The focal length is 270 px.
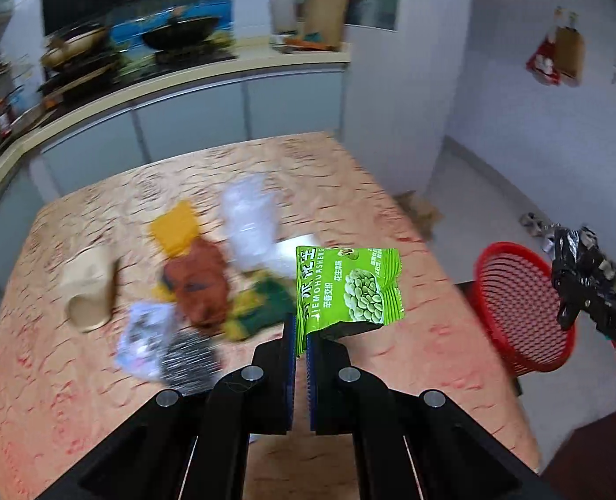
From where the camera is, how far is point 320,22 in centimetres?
75.9

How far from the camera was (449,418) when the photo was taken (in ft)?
0.177

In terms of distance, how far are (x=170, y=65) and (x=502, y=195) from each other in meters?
2.126

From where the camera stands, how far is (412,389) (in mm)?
203

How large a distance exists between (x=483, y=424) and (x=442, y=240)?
4.012ft

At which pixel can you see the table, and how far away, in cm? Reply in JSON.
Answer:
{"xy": [362, 208], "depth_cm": 35.5}

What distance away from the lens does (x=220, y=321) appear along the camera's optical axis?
0.219m

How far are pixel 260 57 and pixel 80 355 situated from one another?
0.880m

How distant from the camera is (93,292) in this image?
20.5 cm

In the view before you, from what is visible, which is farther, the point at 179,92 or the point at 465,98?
the point at 465,98

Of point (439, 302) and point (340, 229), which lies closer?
point (439, 302)

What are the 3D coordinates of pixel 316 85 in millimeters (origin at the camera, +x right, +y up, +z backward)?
(34, 587, -837)

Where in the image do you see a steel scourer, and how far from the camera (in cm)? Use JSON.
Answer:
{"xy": [189, 358], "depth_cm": 18.4}

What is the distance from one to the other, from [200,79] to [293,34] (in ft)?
2.164

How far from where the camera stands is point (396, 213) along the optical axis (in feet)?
1.157

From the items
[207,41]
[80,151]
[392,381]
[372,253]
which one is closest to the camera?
[372,253]

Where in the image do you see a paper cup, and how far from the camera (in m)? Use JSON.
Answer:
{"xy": [90, 295], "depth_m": 0.199}

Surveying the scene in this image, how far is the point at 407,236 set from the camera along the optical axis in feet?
1.064

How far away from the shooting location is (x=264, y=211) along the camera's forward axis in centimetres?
26.5

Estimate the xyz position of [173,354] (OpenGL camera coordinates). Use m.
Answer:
(-0.104, -0.081, -0.181)

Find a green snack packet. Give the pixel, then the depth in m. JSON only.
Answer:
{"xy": [350, 290], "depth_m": 0.116}
